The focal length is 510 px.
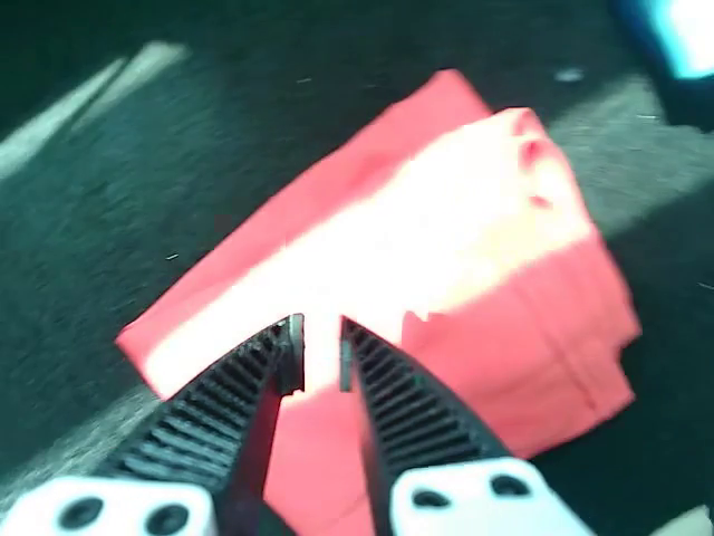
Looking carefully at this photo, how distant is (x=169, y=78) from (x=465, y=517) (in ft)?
0.613

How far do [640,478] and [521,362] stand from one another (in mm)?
91

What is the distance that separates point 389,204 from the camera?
0.198 metres

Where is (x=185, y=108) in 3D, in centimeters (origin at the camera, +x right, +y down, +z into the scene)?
(-6.2, -5.9, 20.0)

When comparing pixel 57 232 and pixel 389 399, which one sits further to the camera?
pixel 57 232

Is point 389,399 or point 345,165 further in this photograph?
point 345,165

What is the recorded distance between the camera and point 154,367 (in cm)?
21.1

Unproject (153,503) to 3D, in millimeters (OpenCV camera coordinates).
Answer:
(-26, 34, 70)

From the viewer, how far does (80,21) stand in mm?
194

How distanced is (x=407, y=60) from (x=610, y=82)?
0.263 ft

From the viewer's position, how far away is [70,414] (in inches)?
8.59

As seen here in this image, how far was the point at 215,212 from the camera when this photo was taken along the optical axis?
0.206 m

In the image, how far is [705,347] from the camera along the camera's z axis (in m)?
0.218

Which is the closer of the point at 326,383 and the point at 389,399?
the point at 389,399

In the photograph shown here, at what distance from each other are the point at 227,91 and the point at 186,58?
19mm

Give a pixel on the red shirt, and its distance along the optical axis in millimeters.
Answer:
[446,258], 194 millimeters

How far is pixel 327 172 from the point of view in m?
0.202

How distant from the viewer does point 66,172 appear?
20.3 cm
